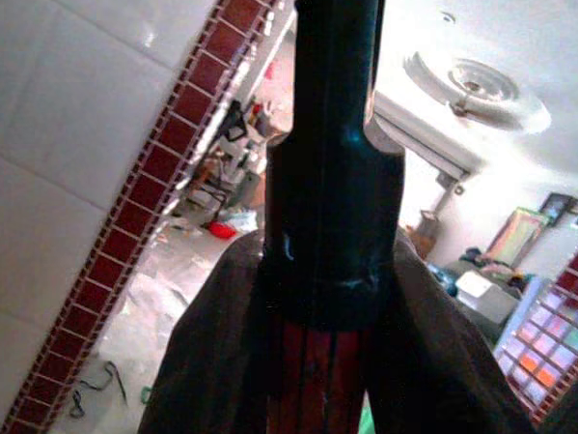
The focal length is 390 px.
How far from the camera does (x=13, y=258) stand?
568 mm

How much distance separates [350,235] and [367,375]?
0.030 metres

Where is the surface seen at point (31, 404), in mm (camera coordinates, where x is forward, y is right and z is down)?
(612, -406, 296)

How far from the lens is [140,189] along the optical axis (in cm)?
55.1

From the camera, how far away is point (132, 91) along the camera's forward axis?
1.706ft

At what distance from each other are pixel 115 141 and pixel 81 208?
0.111 m

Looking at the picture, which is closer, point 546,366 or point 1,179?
point 1,179

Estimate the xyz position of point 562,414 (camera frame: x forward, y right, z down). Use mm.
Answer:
(756, 524, 378)

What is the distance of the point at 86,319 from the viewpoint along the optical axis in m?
0.592

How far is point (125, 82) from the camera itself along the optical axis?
20.33 inches

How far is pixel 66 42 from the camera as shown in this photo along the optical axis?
498 millimetres

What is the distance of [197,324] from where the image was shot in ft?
0.201

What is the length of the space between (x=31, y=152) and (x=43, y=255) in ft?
0.493

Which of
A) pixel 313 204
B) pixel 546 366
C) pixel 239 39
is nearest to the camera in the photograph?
pixel 313 204

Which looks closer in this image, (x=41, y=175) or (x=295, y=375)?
(x=295, y=375)

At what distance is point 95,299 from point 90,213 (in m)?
0.130

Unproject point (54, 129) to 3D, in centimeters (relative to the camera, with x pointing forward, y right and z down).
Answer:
(53.4, -32.1, -12.0)

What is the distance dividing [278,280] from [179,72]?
1.650 ft

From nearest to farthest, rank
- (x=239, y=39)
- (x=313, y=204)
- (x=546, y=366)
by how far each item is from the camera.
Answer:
1. (x=313, y=204)
2. (x=239, y=39)
3. (x=546, y=366)

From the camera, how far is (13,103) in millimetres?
522

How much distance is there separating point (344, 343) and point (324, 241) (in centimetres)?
2.0

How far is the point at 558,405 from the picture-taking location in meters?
0.756

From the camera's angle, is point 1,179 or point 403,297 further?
point 1,179
